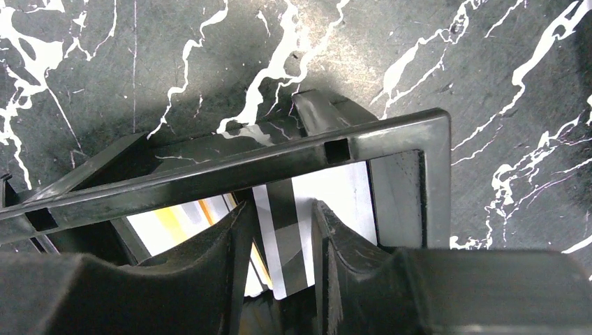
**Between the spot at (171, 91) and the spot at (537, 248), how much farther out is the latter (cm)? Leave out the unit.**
6.6

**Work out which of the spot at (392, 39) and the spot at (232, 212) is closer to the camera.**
spot at (232, 212)

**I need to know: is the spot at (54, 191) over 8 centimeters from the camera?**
Yes

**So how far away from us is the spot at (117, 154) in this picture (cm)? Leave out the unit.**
13.5

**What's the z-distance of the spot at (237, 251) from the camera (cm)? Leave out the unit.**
10.7

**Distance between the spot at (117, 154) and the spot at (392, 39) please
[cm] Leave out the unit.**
14.3

